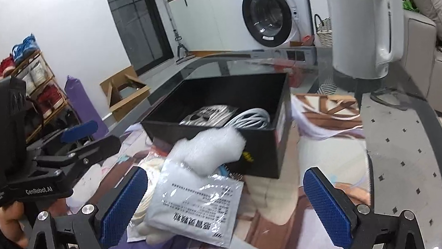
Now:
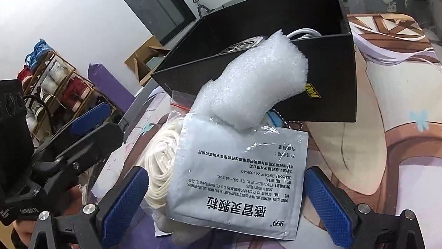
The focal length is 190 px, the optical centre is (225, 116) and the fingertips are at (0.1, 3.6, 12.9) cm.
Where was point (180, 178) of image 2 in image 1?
[158, 199]
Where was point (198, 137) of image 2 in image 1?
[173, 175]
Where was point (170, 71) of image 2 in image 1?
[157, 125]
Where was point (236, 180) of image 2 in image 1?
[193, 205]
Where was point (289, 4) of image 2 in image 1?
[248, 88]
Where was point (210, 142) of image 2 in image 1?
[180, 180]
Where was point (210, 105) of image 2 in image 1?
[183, 157]
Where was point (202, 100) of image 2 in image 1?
[178, 153]
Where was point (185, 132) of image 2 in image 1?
[164, 170]
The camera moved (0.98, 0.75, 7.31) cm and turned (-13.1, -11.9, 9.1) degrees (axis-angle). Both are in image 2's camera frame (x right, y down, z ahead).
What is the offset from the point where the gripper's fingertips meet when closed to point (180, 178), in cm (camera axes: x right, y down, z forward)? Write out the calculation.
Same point in image 1: (158, 199)
Lens distortion: too large to triangulate
Depth ≈ 11.0 cm
Right of the camera ≈ -2.8 cm
Down from the camera ≈ 3.8 cm
Offset = (right, down, depth) - fingertips = (-2.8, 3.8, 11.0) - (0.1, 3.6, 12.9) = (-2.9, 0.2, -1.9) cm
Between the fingers? maybe
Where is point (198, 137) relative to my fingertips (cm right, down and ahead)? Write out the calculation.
Same point in image 1: (173, 175)
Lens distortion: too large to triangulate
Depth ≈ 11.2 cm
Right of the camera = (x - centre x) * depth / focal length = (198 - 225) * 11.2 / 190 = -1.6 cm
Down from the camera = (y - centre y) * depth / focal length = (137 - 116) * 11.2 / 190 = 1.2 cm
Offset = (right, down, depth) - fingertips = (-1.6, 1.2, 11.2) - (0.1, 3.6, 12.9) = (-1.7, -2.4, -1.7) cm
Between the fingers? no
